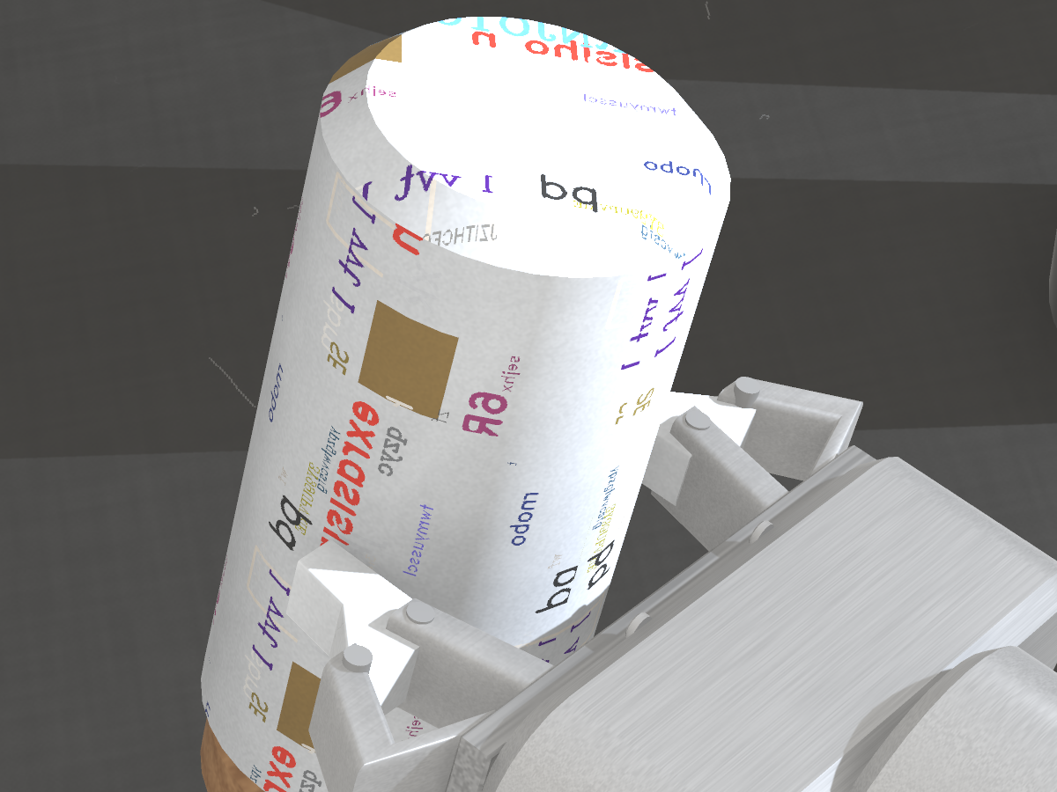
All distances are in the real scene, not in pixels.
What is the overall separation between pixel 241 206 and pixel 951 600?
514mm

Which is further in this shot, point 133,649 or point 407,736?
point 133,649

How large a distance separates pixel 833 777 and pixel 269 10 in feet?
1.997

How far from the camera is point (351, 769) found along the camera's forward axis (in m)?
0.488

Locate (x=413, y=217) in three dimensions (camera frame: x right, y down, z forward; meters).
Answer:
(-0.017, -0.026, 0.486)

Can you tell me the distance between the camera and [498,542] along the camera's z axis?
1.702ft

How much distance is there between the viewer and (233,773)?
0.574m

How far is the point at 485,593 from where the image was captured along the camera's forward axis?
52.6cm

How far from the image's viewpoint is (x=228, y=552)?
0.560 metres

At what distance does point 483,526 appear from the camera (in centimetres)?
51.6

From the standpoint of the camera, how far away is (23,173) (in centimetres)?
101.8

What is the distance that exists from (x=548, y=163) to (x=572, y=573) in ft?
0.241

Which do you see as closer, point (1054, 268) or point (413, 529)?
point (413, 529)

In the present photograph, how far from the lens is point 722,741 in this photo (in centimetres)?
49.0

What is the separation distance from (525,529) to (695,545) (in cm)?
41.0

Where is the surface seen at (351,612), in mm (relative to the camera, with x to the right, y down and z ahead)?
(-27, 34, 512)

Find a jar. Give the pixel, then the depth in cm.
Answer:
(461, 357), 49.5 cm

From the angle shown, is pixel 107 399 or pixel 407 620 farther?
pixel 107 399
